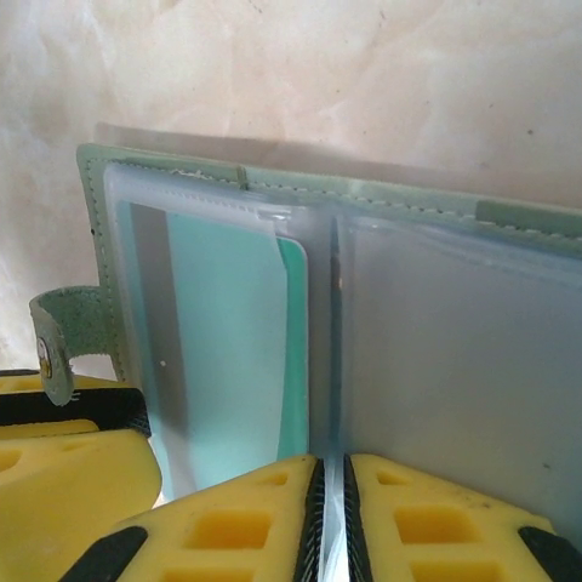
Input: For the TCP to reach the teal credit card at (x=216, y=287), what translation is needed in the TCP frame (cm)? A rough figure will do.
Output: left 3cm; up 3cm; forward 3cm
